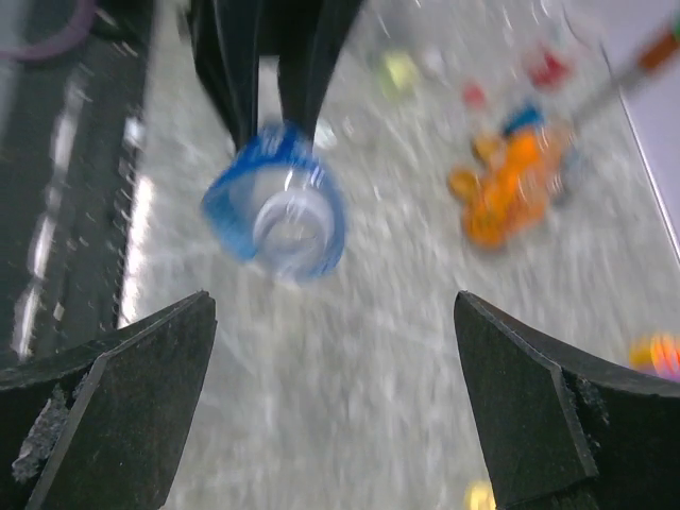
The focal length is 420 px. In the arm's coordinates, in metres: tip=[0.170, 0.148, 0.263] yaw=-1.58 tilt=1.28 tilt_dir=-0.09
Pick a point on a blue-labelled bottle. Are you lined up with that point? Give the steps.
Blue-labelled bottle: pixel (272, 209)
Where the gripper would land if lowered straight down: (265, 377)
Error right in the picture ≈ -0.023 m
Error up in the picture ≈ 0.041 m
Picture right, in the arm's axes = (cos(yaw), sin(yaw)) = (cos(-1.58), sin(-1.58)) = (-0.009, -1.000)
Picture up, in the arm's axes = (-sin(yaw), cos(yaw)) = (1.000, -0.009)
Move = error right * picture right + error up * picture up = -0.023 * (-0.009, -1.000) + 0.041 * (1.000, -0.009) = (0.041, 0.023) m
Target = tip + move = (0.170, 0.148) + (0.041, 0.023) = (0.211, 0.171) m
Length of the move = sqrt(0.041^2 + 0.023^2) = 0.047 m
Lined up (within 0.02 m)? 0.047 >= 0.02, so no
